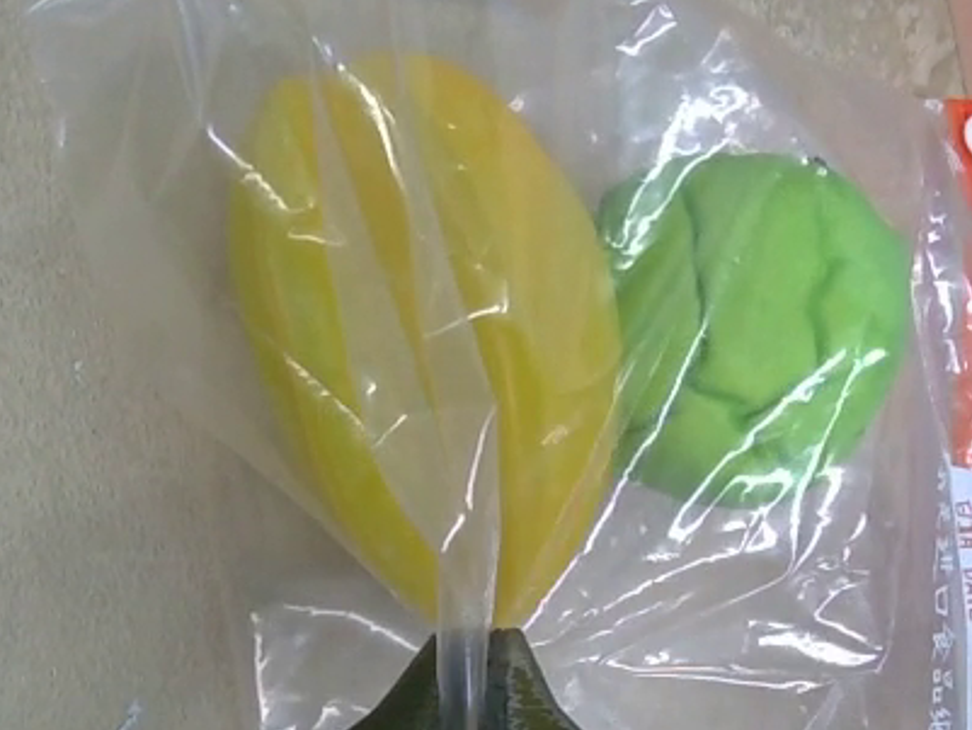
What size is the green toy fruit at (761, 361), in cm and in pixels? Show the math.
True span ≈ 6.4 cm
Opposite edges: (745, 150), (773, 501)
Span in pixels = √((773 - 745)² + (501 - 150)²) = 352 px
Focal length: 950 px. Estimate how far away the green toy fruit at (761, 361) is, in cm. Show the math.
Distance = focal length · true span / span in pixels = 950 · 6.4 / 352 = 17.3 cm
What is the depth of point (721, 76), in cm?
23.3
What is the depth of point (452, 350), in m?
0.138
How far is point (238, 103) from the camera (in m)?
0.169
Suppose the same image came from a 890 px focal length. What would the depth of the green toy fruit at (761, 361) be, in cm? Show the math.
Distance = focal length · true span / span in pixels = 890 · 6.4 / 352 = 16.2 cm
